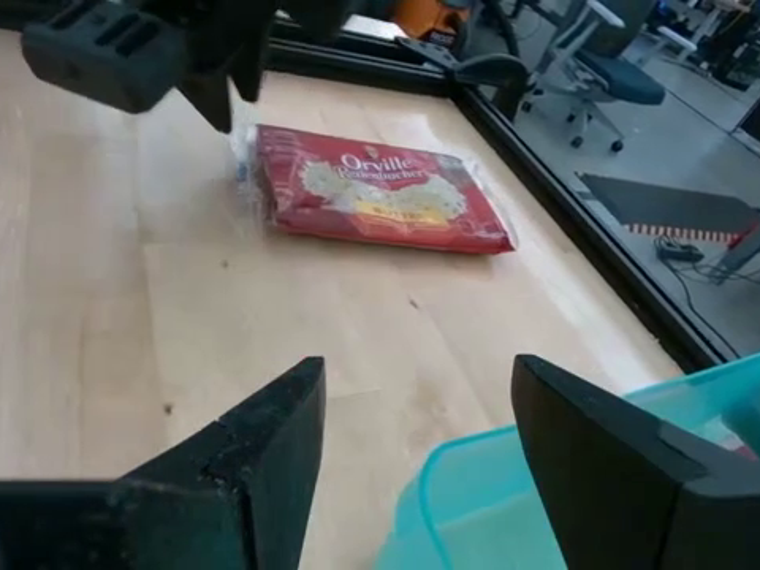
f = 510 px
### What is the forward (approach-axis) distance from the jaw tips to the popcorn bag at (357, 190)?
20.4 cm

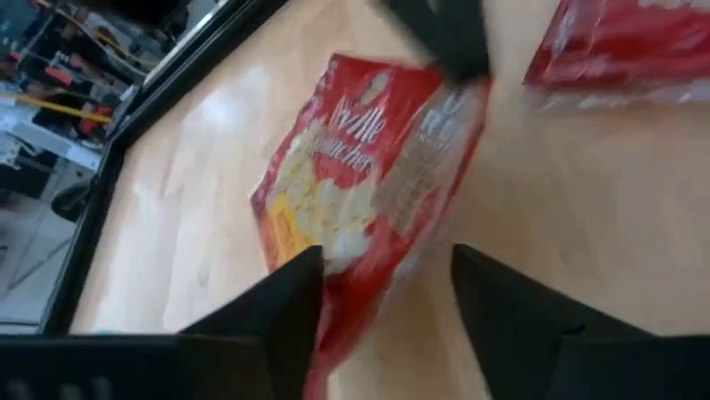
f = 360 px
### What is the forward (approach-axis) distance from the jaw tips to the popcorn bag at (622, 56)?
3.4 cm

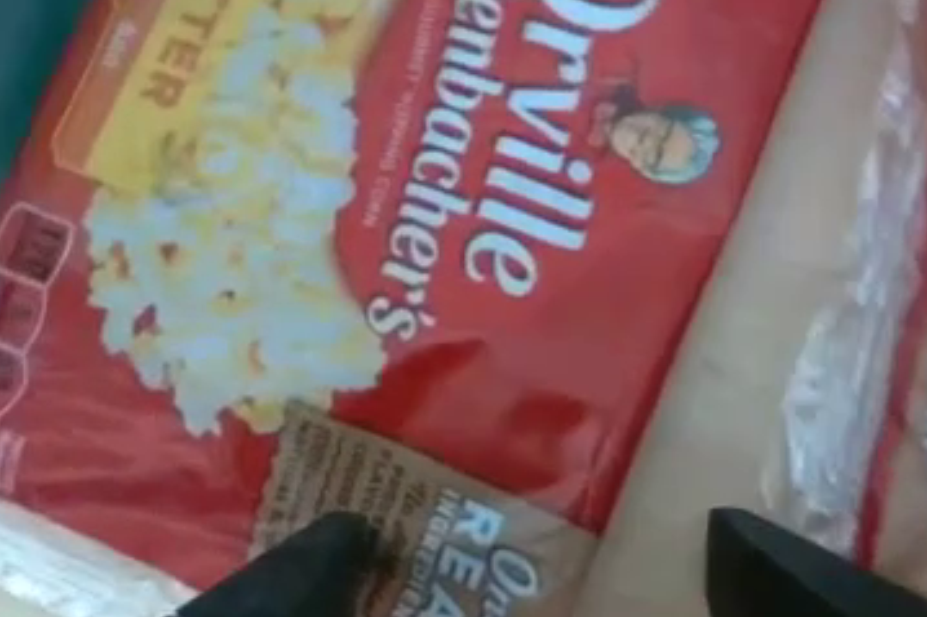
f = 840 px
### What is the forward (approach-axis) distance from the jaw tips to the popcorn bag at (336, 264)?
1.4 cm

